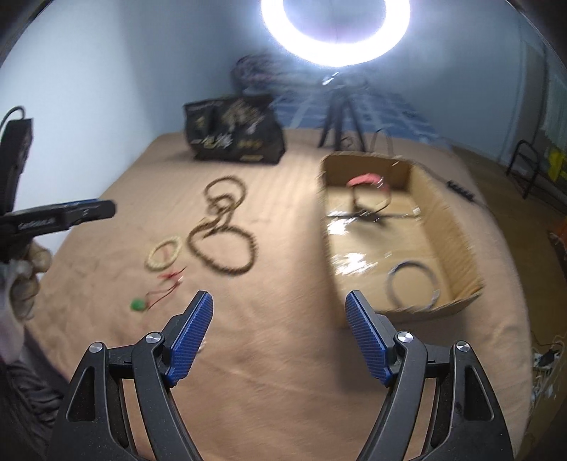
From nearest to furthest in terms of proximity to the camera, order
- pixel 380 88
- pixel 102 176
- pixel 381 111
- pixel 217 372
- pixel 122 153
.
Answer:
1. pixel 217 372
2. pixel 102 176
3. pixel 122 153
4. pixel 381 111
5. pixel 380 88

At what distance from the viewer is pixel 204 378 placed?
0.601 ft

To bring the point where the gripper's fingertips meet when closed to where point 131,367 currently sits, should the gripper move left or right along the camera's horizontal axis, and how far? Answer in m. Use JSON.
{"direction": "left", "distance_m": 0.055}

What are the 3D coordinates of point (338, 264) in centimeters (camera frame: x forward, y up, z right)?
(25.8, -3.5, 7.3)

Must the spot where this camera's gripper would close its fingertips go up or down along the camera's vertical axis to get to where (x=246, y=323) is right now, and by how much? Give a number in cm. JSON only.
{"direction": "down", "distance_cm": 6.0}

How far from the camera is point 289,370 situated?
187 mm

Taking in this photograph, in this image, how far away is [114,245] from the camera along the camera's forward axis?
1.061ft

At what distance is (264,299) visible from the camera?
24.3 cm

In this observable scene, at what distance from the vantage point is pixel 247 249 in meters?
0.29

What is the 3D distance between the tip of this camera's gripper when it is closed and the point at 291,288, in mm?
123

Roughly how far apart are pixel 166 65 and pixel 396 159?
32.53 inches

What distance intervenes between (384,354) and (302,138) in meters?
0.56

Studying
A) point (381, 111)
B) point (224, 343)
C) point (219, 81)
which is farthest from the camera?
point (219, 81)

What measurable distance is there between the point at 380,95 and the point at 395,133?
0.73 meters

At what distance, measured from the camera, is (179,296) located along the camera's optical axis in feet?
0.83

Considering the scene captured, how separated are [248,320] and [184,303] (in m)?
0.09

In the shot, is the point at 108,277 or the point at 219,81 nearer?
the point at 108,277

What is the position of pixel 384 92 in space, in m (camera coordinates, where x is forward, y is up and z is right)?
(1.091, 0.947, 0.695)

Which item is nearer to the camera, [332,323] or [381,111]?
[332,323]

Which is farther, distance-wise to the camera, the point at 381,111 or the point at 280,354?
the point at 381,111

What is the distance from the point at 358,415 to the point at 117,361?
20.6 centimetres

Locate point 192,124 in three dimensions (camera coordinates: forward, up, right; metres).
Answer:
(0.442, 0.265, -0.207)

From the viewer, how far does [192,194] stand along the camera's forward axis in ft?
1.31

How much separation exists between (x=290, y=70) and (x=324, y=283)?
112.6 centimetres

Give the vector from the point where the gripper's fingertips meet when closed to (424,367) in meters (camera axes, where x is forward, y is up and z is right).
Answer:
(-0.079, -0.007, 0.047)

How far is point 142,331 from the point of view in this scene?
220mm

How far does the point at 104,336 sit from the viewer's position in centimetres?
21.0
